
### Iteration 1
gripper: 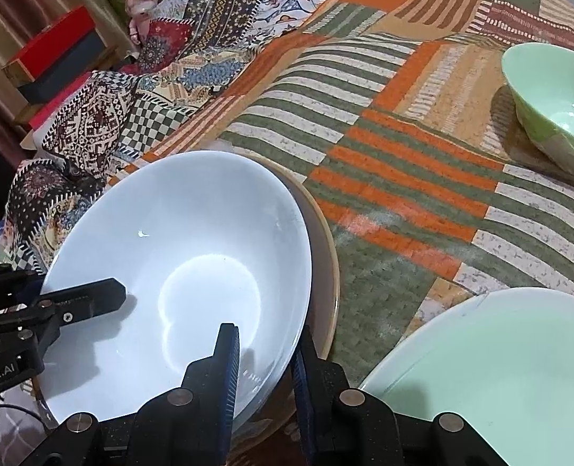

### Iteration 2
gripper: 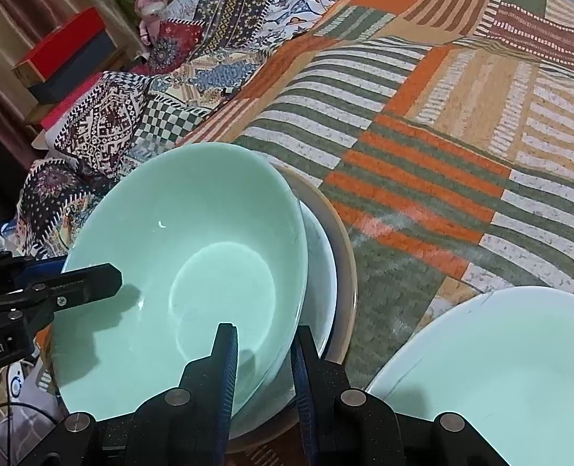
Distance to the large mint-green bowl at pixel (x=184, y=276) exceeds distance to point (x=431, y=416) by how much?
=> Approx. 55mm.
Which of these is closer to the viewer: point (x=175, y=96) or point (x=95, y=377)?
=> Point (x=95, y=377).
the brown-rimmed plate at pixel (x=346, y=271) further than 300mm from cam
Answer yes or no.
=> No.
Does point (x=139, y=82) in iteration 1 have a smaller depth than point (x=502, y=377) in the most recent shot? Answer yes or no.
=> No.
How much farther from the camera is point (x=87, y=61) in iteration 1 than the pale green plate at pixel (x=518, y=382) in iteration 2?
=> 628mm.
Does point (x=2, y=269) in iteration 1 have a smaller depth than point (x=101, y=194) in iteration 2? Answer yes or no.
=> Yes.
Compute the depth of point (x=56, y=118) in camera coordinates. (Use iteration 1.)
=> Approx. 558mm.
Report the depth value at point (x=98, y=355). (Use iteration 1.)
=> Approx. 143mm.
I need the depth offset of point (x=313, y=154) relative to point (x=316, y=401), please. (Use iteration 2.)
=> Approx. 174mm.
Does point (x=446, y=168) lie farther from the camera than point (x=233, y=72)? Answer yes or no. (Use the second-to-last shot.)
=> No.
